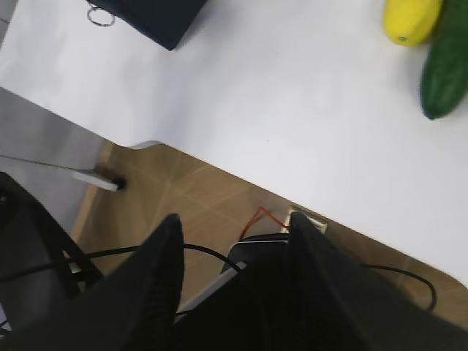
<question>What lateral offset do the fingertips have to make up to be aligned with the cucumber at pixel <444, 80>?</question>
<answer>right 153 millimetres</answer>
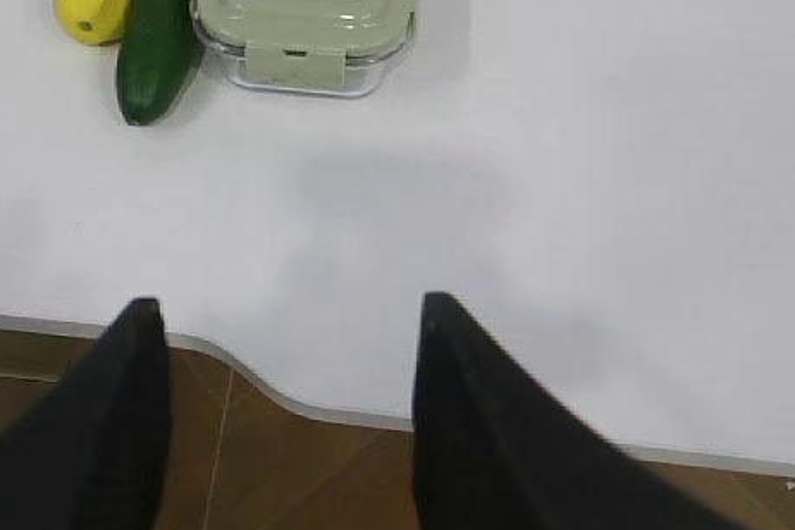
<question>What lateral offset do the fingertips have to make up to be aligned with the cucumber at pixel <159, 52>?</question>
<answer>left 57 millimetres</answer>
